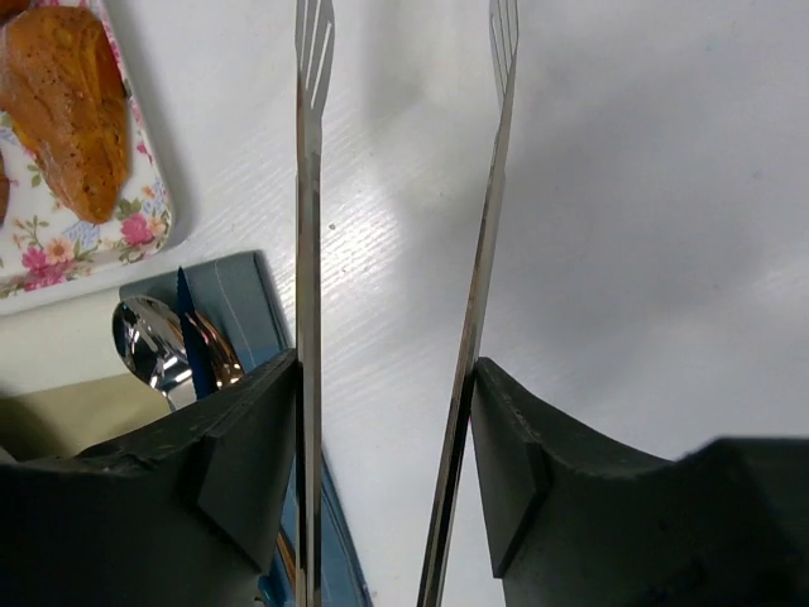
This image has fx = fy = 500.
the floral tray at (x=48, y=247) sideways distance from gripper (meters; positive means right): -0.187
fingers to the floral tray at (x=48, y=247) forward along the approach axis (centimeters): 11.0
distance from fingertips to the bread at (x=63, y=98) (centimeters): 20.1
